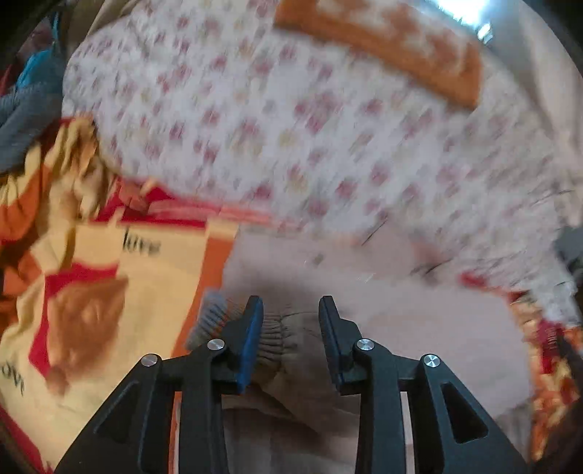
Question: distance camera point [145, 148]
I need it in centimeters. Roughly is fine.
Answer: around 27 cm

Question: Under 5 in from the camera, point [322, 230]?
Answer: no

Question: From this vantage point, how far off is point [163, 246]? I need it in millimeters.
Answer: around 212 mm

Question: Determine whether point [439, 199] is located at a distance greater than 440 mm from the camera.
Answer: no

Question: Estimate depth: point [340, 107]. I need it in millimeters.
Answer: around 281 mm

